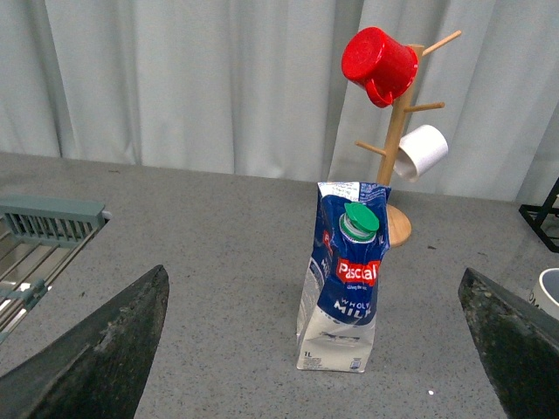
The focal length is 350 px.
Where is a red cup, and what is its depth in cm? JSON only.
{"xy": [377, 63], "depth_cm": 40.3}
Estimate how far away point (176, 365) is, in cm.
37.6
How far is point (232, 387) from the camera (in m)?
0.359
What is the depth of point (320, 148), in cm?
69.1
